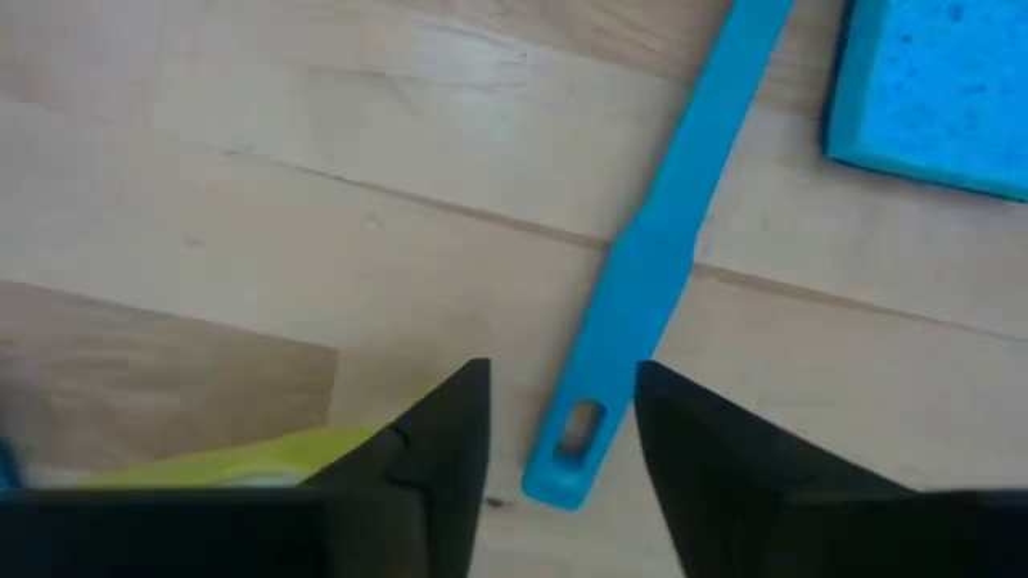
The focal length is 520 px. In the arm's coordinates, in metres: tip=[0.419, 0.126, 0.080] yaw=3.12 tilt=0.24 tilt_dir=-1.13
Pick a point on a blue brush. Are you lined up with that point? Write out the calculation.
Blue brush: at (644, 305)
Spot straight below the gripper: (568, 335)
Offset right in the image ~ 0.021 m
Offset up in the image ~ 0.008 m
Image right, in the arm's axes = (cos(yaw), sin(yaw)) = (cos(3.12), sin(3.12)) = (-1.000, 0.022)
Image up, in the arm's axes = (-sin(yaw), cos(yaw)) = (-0.022, -1.000)
Move = offset right * image right + offset up * image up = 0.021 * (-1.000, 0.022) + 0.008 * (-0.022, -1.000) = (-0.021, -0.008) m
New position = tip + move = (0.419, 0.126) + (-0.021, -0.008) = (0.398, 0.118) m
Length of the move = sqrt((-0.021)**2 + (-0.008)**2) = 0.022 m
Lined up (within 0.02 m)? 0.022 >= 0.02, so no
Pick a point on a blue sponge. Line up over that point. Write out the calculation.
Blue sponge: at (942, 89)
Spot straight below the gripper: (568, 335)
Offset right in the image ~ 0.092 m
Offset up in the image ~ 0.065 m
Image right, in the arm's axes = (cos(yaw), sin(yaw)) = (cos(3.12), sin(3.12)) = (-1.000, 0.022)
Image up, in the arm's axes = (-sin(yaw), cos(yaw)) = (-0.022, -1.000)
Move = offset right * image right + offset up * image up = 0.092 * (-1.000, 0.022) + 0.065 * (-0.022, -1.000) = (-0.093, -0.063) m
New position = tip + move = (0.419, 0.126) + (-0.093, -0.063) = (0.326, 0.063) m
Length of the move = sqrt((-0.093)**2 + (-0.063)**2) = 0.112 m
Lined up before the move (within 0.02 m)? 0.112 >= 0.02, so no
